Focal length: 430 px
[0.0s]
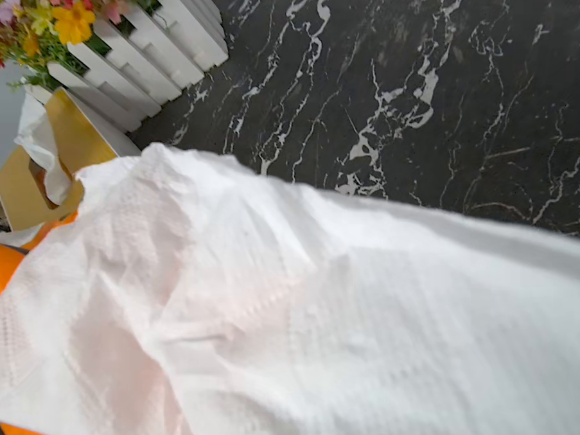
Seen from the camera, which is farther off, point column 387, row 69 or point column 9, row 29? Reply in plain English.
Looks like point column 9, row 29.
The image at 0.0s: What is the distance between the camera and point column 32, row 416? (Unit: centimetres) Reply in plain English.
Point column 32, row 416 sits about 10.0 centimeters away.
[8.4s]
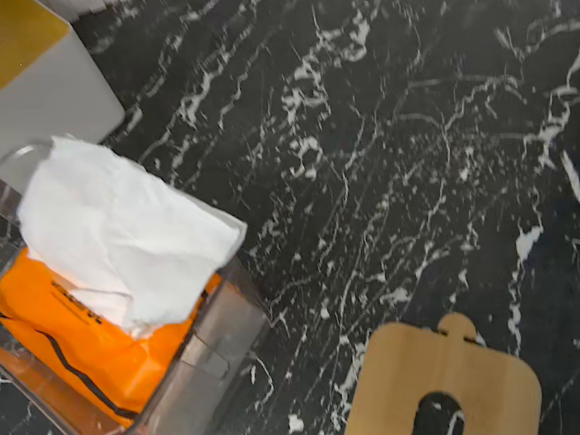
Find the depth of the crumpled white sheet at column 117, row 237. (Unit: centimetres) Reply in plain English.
I'd say 24.7 centimeters.
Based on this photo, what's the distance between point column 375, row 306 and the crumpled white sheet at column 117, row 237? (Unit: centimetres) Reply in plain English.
17.8 centimeters
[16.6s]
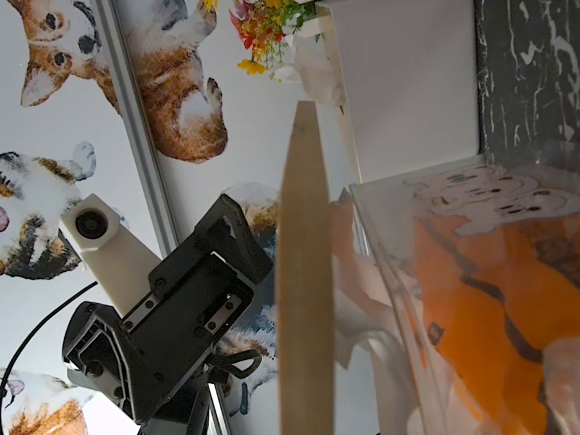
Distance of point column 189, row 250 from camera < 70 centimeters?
yes
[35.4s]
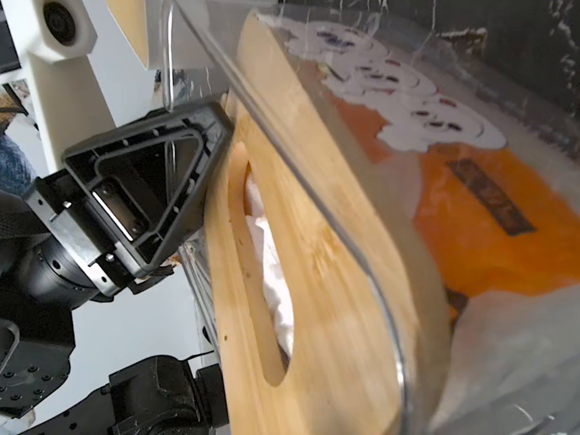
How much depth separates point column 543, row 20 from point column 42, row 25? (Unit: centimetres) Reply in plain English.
By about 8.4 centimeters.
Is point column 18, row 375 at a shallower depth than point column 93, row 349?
yes
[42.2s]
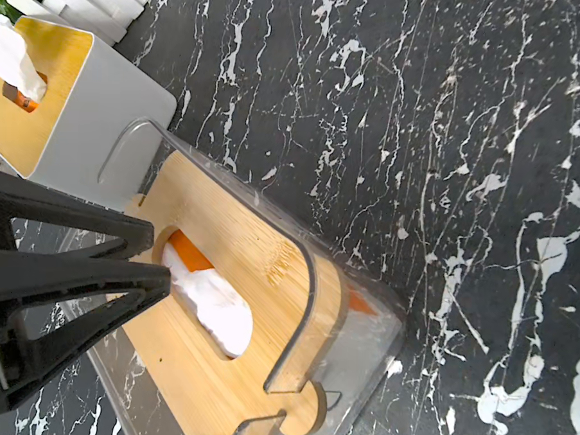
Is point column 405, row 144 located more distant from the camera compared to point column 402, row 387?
yes
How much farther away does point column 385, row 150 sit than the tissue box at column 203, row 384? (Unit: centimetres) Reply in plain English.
Close to 6.9 centimeters.
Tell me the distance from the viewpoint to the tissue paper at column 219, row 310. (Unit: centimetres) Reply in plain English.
I'd estimate 22.5 centimeters.
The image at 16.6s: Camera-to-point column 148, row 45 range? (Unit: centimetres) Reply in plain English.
73.1 centimeters.
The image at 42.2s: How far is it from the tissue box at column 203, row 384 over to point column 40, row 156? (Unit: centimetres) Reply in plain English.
Looks like 25.7 centimeters.
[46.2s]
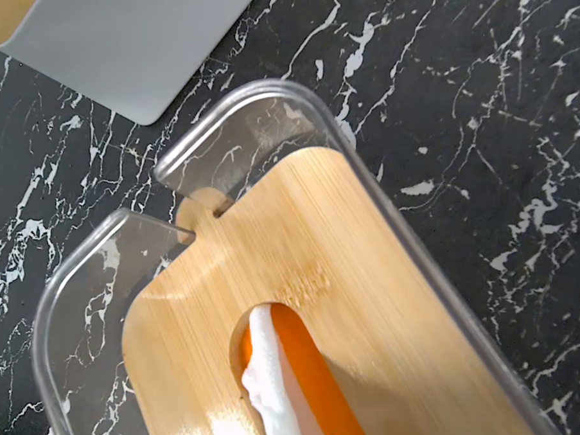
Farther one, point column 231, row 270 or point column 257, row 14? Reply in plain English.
It's point column 257, row 14.
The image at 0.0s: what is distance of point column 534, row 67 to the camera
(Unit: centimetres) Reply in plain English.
Estimated at 31.4 centimeters.
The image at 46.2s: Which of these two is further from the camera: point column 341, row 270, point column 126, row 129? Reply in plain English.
Point column 126, row 129 lies farther out.
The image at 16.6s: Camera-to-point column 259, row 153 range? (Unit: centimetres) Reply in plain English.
Estimated at 73.1 centimeters.
